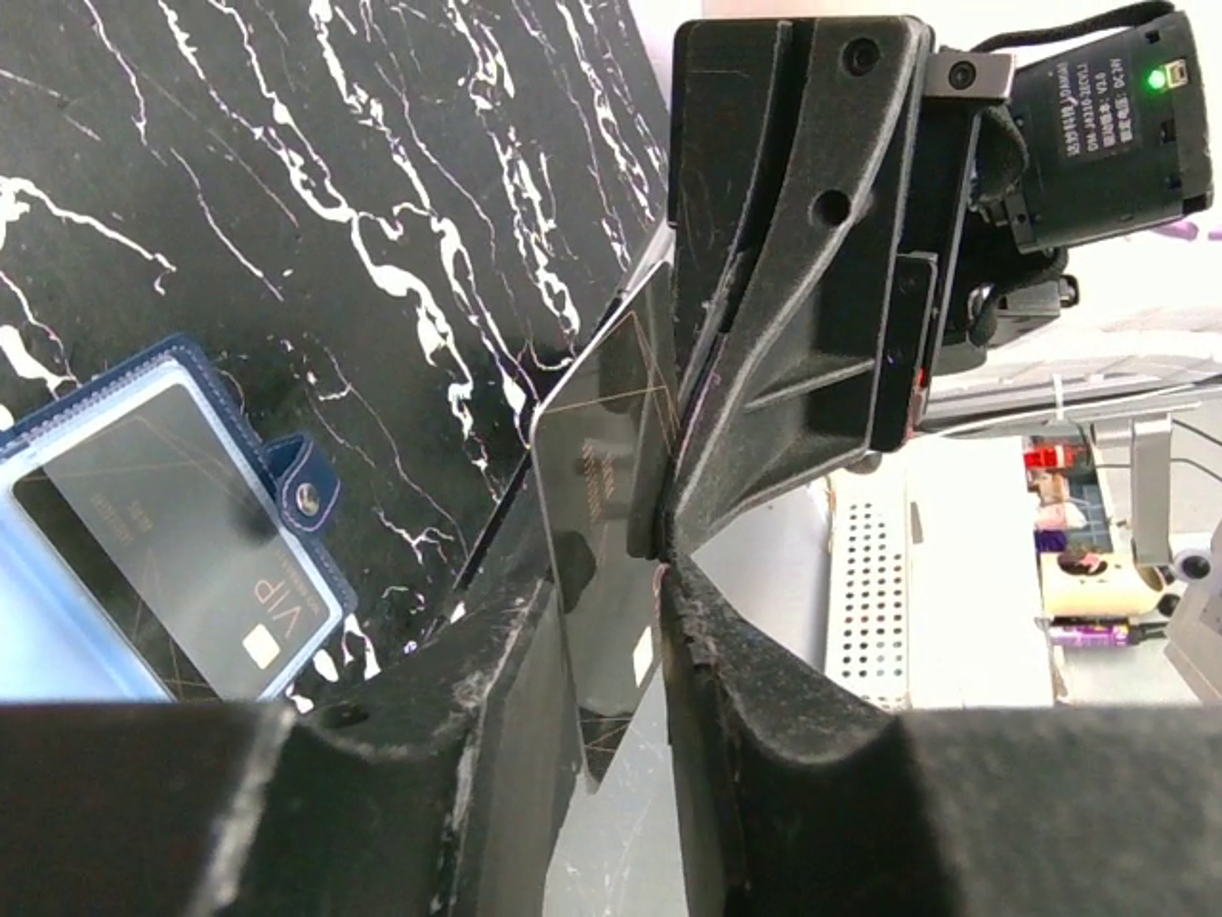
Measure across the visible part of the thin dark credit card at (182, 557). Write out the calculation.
Physical size ≈ 5.2 cm
Opposite edges: (105, 609), (263, 504)
Apparent size = √((263 - 105)² + (609 - 504)²) = 190 px
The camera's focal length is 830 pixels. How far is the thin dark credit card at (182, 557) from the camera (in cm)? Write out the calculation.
Depth = focal length · physical size / apparent size = 830 · 5.2 / 190 = 22.7 cm
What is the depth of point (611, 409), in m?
0.14
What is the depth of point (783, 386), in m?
0.18
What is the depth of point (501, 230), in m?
0.40
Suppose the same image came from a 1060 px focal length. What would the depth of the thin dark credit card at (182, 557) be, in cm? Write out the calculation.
Depth = focal length · physical size / apparent size = 1060 · 5.2 / 190 = 29.0 cm
